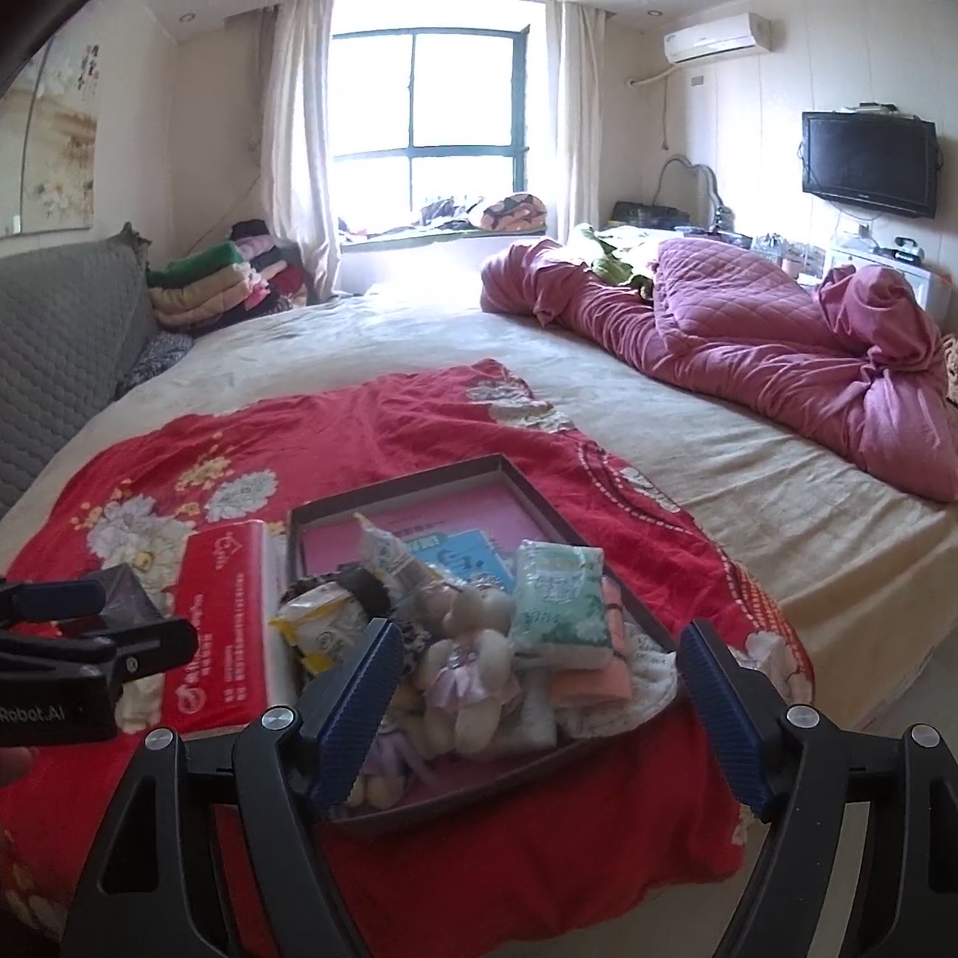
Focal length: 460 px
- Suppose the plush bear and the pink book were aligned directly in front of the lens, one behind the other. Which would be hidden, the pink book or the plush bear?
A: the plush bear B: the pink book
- B
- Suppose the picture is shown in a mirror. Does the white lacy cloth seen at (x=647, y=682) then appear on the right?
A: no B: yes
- A
